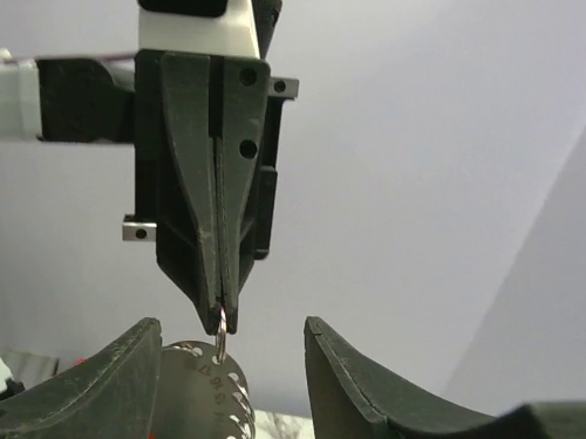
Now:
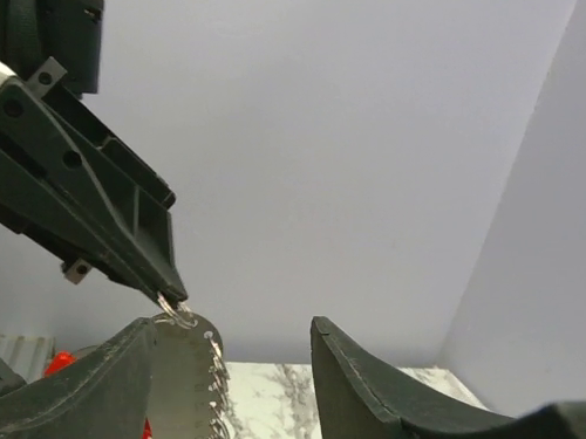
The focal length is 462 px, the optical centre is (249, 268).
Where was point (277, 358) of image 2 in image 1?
[271, 407]
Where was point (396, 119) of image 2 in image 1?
[412, 197]
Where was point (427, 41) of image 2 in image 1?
[449, 130]
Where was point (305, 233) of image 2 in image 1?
[312, 291]
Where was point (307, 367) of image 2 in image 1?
[297, 419]
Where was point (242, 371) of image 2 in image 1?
hidden
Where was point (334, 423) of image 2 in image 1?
on the gripper
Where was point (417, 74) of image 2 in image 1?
[437, 159]
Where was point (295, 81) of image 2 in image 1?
[322, 151]
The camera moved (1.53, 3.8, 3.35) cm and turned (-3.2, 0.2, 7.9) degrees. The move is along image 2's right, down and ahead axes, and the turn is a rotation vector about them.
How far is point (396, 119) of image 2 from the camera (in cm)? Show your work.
Same point in image 1: (412, 197)
Lens distortion: small
Corrected for the turn = (412, 197) rotated by (3.2, -0.2, -7.9) degrees = (399, 149)
Disparity in y = 149 - 119 = 30 px
Pixels from centre = 149 - 268 = -119 px
Depth = (focal length * move down - pixels from centre * move ahead) / disparity = (462 * 3.8 - (-119) * 3.35) / 30 = (1755.6 - (-398.65)) / 30 = 2154.25 / 30 = 71.8 cm
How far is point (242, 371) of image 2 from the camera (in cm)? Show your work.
Same point in image 1: hidden, so can't triangulate
Estimated depth ≈ 77.1 cm
